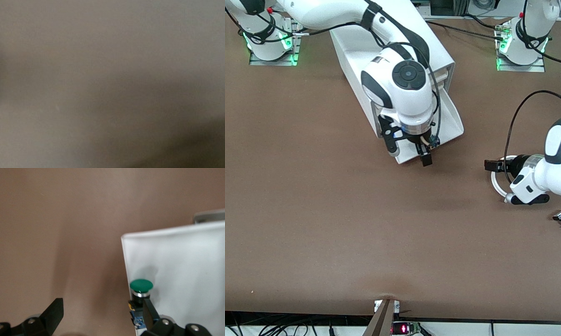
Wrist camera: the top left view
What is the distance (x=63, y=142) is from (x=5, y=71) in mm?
98

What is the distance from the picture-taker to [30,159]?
12.08 inches

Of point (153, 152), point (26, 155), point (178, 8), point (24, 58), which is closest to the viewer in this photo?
point (24, 58)

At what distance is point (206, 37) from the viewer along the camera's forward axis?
0.307 m

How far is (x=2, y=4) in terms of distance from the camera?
0.737 ft

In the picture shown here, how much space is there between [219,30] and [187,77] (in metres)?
0.051

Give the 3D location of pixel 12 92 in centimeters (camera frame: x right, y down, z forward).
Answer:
(-8.3, 0.7, 26.3)

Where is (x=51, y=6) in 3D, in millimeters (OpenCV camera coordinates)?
(-46, -58, 239)

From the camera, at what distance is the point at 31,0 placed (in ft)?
0.759

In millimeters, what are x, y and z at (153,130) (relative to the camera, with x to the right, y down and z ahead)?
(41, 48, 345)

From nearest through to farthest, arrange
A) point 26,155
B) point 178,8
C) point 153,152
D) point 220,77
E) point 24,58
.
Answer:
point 24,58 < point 178,8 < point 26,155 < point 220,77 < point 153,152

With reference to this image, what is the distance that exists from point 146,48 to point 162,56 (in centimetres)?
2.0

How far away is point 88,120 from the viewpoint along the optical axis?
12.10 inches

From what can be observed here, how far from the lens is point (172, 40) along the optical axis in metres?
0.296

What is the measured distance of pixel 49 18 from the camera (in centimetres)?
24.3

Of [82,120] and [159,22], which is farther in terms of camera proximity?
[82,120]

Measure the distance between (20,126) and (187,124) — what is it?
0.176 meters

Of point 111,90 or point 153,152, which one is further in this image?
point 153,152

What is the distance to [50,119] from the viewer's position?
29.1 centimetres

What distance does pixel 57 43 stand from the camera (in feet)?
0.841

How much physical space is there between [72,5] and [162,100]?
0.137m

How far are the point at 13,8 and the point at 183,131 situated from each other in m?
0.224

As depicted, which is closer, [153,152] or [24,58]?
[24,58]
